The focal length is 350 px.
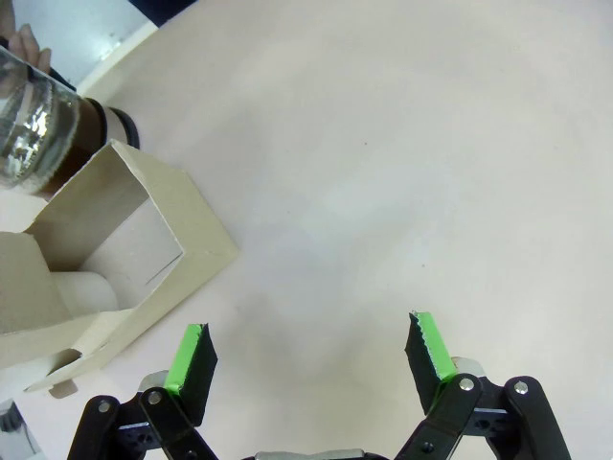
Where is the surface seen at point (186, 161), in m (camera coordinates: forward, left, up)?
(0.258, 0.094, 0.058)

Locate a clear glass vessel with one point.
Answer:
(30,114)

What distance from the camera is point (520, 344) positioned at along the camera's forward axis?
0.703 feet

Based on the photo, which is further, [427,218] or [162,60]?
[162,60]

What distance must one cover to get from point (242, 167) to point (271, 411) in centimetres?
18.3

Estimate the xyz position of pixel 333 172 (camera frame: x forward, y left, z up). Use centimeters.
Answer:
(24.2, -1.9, 4.4)

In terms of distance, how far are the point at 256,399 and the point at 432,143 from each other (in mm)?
227

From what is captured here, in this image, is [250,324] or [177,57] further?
[177,57]

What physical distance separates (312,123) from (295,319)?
0.465 ft

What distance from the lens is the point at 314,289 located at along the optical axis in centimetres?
23.8

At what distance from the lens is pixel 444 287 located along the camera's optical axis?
22.6 centimetres

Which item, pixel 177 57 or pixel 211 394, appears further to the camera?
pixel 177 57

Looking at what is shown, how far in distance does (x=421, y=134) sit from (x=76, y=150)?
0.800 ft

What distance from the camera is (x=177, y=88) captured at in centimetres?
26.4

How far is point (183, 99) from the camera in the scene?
26.2 cm

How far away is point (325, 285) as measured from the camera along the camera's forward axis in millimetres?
237

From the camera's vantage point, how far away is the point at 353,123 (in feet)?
0.79

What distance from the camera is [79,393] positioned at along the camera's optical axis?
0.852ft
